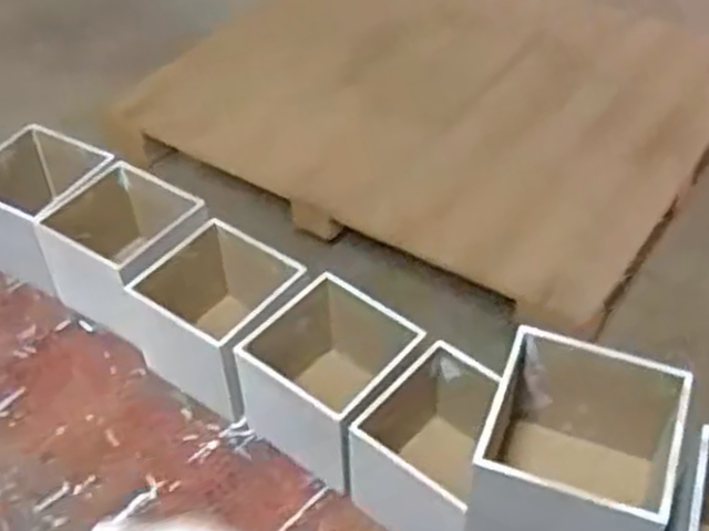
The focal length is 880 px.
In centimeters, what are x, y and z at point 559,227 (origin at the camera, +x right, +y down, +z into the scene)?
(36.5, -6.9, 154.3)

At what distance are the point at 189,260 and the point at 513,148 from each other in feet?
3.387

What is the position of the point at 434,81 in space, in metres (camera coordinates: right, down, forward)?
(0.171, -0.392, 1.856)

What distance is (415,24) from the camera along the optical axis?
1.935 m

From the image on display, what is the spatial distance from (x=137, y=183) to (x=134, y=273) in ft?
0.539

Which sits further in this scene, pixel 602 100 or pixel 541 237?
pixel 602 100

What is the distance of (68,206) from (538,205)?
37.26 inches

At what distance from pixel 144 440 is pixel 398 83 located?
1249mm

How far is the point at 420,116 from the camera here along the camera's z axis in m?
1.810

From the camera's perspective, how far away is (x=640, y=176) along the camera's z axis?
1641 millimetres

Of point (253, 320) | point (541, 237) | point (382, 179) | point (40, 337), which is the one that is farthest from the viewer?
point (382, 179)

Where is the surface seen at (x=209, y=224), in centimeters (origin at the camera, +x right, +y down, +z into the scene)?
(-13.3, -3.9, 81.7)

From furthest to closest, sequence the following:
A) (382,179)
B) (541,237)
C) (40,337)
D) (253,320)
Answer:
(382,179)
(541,237)
(40,337)
(253,320)

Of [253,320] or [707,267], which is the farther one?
[707,267]

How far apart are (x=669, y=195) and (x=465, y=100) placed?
46.1cm

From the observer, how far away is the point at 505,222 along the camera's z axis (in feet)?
5.135

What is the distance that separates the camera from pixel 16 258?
0.962 metres

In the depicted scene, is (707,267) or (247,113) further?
(247,113)

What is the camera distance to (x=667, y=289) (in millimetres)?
1607

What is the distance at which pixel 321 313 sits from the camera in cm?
78.5

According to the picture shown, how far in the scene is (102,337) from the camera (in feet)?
2.818

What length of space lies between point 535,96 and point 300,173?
0.517 m

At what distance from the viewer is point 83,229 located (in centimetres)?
88.9
